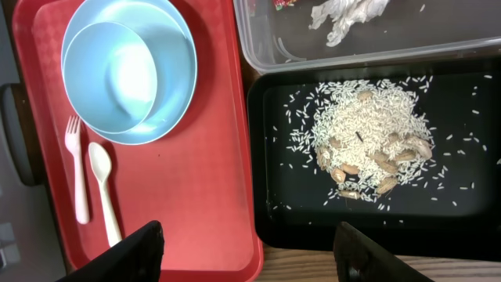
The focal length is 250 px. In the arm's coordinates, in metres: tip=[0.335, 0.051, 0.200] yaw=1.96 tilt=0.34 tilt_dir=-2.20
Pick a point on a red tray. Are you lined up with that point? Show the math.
Red tray: pixel (196, 195)
Where the gripper would land: (281, 146)
Gap right in the image ~ -0.108 m
Gap up in the image ~ -0.068 m
Image right, in the arm's axes = (cos(yaw), sin(yaw)) = (cos(1.96), sin(1.96)) = (-0.379, 0.925)
Image up, in the arm's axes = (-sin(yaw), cos(yaw)) = (-0.925, -0.379)
Move = gap right * image right + gap up * image up = -0.108 * (-0.379, 0.925) + (-0.068) * (-0.925, -0.379) = (0.104, -0.074) m
Goal = tip + move = (0.335, 0.051) + (0.104, -0.074) = (0.439, -0.023) m
Length of the move = sqrt(0.104**2 + (-0.074)**2) = 0.128 m
Lined up (within 0.02 m)? 0.128 >= 0.02, so no
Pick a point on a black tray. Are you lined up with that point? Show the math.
Black tray: pixel (462, 211)
Where the gripper would land: (281, 146)
Gap right in the image ~ 0.192 m
Gap up in the image ~ -0.061 m
Image right, in the arm's axes = (cos(yaw), sin(yaw)) = (cos(1.96), sin(1.96)) = (-0.379, 0.925)
Image up, in the arm's axes = (-sin(yaw), cos(yaw)) = (-0.925, -0.379)
Move = gap right * image right + gap up * image up = 0.192 * (-0.379, 0.925) + (-0.061) * (-0.925, -0.379) = (-0.016, 0.201) m
Goal = tip + move = (0.335, 0.051) + (-0.016, 0.201) = (0.319, 0.252) m
Length of the move = sqrt((-0.016)**2 + 0.201**2) = 0.202 m
Lined up (within 0.02 m)? 0.202 >= 0.02, so no
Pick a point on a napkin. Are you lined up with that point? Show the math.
Napkin: pixel (344, 16)
Where the gripper would land: (281, 146)
Gap right in the image ~ 0.058 m
Gap up in the image ~ 0.133 m
Image right, in the arm's axes = (cos(yaw), sin(yaw)) = (cos(1.96), sin(1.96)) = (-0.379, 0.925)
Image up, in the arm's axes = (-sin(yaw), cos(yaw)) = (-0.925, -0.379)
Move = gap right * image right + gap up * image up = 0.058 * (-0.379, 0.925) + 0.133 * (-0.925, -0.379) = (-0.145, 0.003) m
Goal = tip + move = (0.335, 0.051) + (-0.145, 0.003) = (0.190, 0.054) m
Length of the move = sqrt((-0.145)**2 + 0.003**2) = 0.145 m
Lined up (within 0.02 m)? 0.145 >= 0.02, so no
